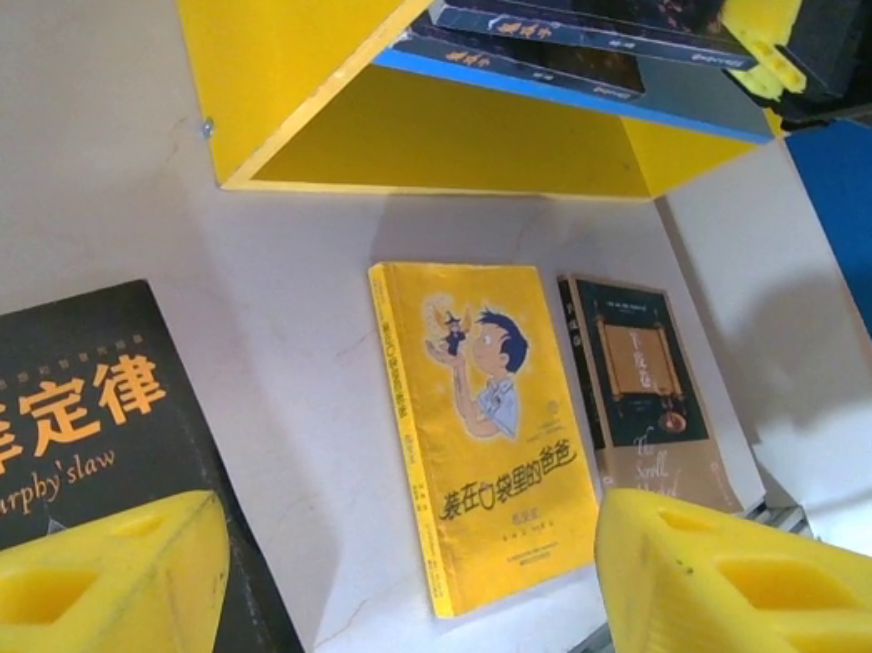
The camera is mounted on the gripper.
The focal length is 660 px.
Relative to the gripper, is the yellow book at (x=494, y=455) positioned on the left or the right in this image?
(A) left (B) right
(B)
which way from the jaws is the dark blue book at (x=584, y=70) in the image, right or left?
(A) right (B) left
(A)
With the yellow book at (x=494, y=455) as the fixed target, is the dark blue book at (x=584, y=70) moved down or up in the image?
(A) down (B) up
(A)
